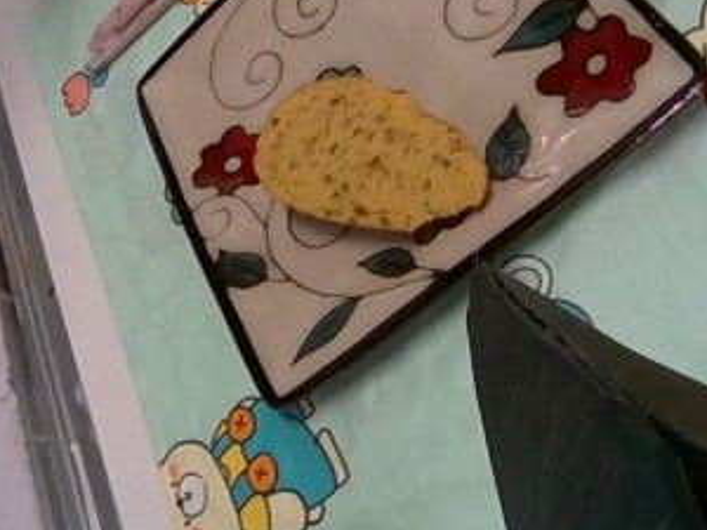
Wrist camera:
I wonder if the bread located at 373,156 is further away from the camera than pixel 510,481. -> yes
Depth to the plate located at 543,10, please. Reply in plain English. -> I'd say 37.1 centimeters.
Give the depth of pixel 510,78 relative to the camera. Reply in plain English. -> 37.4 centimeters.
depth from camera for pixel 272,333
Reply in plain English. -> The depth is 39.4 centimeters.
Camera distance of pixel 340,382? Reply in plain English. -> Estimated at 38.5 centimeters.
